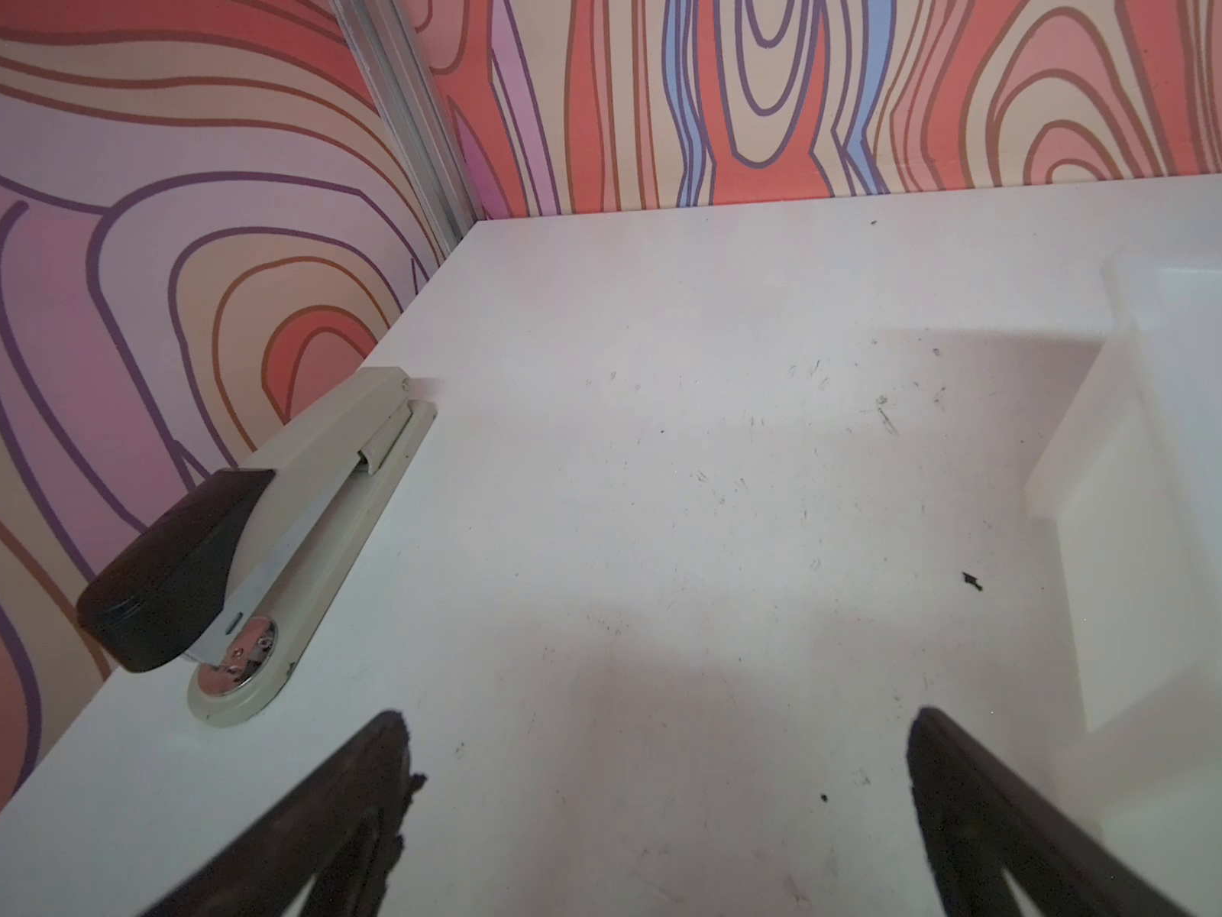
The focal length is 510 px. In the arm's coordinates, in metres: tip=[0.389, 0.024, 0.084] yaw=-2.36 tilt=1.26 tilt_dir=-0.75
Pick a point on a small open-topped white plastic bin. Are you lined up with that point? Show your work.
Small open-topped white plastic bin: at (1210, 475)
Spot straight below the gripper: (687, 838)
Offset right in the picture ≈ 0.119 m
Offset up in the picture ≈ 0.040 m
Picture right, in the arm's axes = (cos(yaw), sin(yaw)) = (cos(-2.36), sin(-2.36)) = (-0.710, -0.704)
Picture up, in the arm's axes = (-sin(yaw), cos(yaw)) = (0.704, -0.710)
Move = offset right · picture right + offset up · picture up = 0.119 · (-0.710, -0.704) + 0.040 · (0.704, -0.710) = (-0.056, -0.112) m
Goal = tip + move = (0.389, 0.024) + (-0.056, -0.112) = (0.333, -0.088) m
Distance to move = √((-0.056)² + (-0.112)²) = 0.125 m
Lined up (within 0.02 m)? 0.125 ≥ 0.02, so no
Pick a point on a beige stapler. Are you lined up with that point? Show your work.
Beige stapler: at (218, 590)
Spot straight below the gripper: (687, 838)
Offset right in the picture ≈ -0.154 m
Offset up in the picture ≈ 0.064 m
Picture right, in the arm's axes = (cos(yaw), sin(yaw)) = (cos(-2.36), sin(-2.36)) = (-0.710, -0.704)
Picture up, in the arm's axes = (-sin(yaw), cos(yaw)) = (0.704, -0.710)
Move = offset right · picture right + offset up · picture up = -0.154 · (-0.710, -0.704) + 0.064 · (0.704, -0.710) = (0.154, 0.063) m
Goal = tip + move = (0.389, 0.024) + (0.154, 0.063) = (0.543, 0.087) m
Distance to move = √(0.154² + 0.063²) = 0.166 m
Lined up (within 0.02 m)? 0.166 ≥ 0.02, so no
